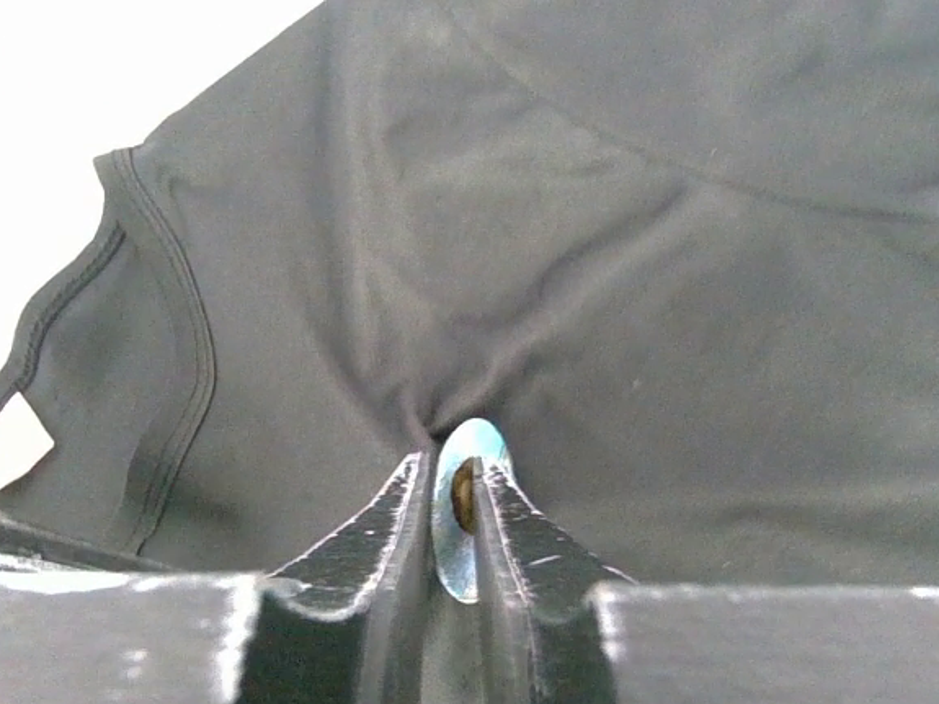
What forward advance puts the fingertips level with the garment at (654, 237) in mm? Tell me briefly.
Approximately 56 mm.
Give the along-axis distance from the fingertip plane to the white label at (15, 441). Give it in mm. Tell me briefly.
38 mm ahead.
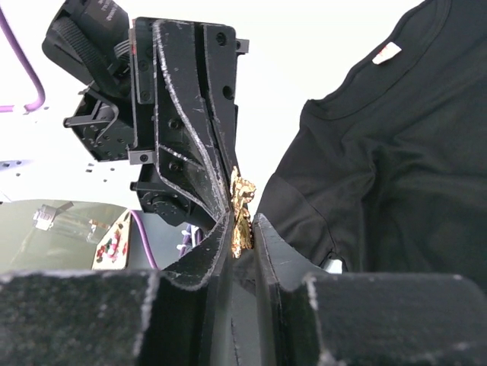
What forward advance puts the fingertips level with the white label at (391, 49) in mm? Tell me briefly.
Approximately 278 mm.
Give the along-axis distance from the fingertip plane to the garment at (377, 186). Give it in mm. Tell me briefly.
105 mm ahead.
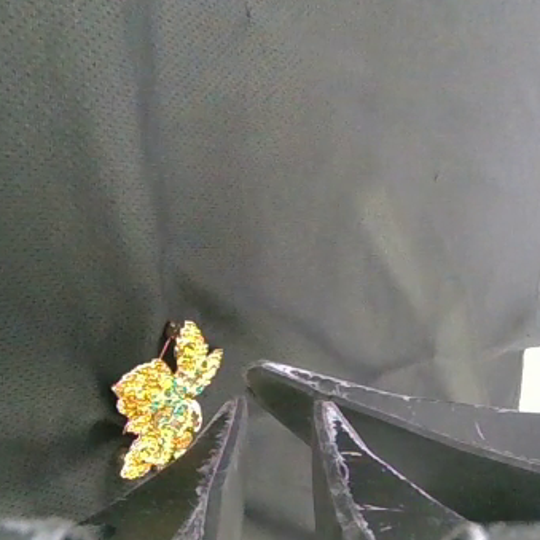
What forward advance puts the fingertips level with the brooch in mm? Tell me briefly.
Approximately 8 mm.
